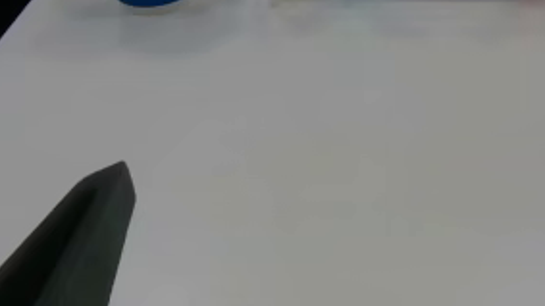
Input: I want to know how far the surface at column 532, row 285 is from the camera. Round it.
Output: It's 11 in away.
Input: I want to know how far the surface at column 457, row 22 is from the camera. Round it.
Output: It's 19 in away.
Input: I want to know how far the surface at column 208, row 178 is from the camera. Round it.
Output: It's 14 in away.
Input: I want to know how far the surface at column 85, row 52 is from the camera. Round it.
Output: It's 18 in away.
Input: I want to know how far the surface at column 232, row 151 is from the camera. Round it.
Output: It's 14 in away.
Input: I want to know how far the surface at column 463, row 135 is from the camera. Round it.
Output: It's 14 in away.
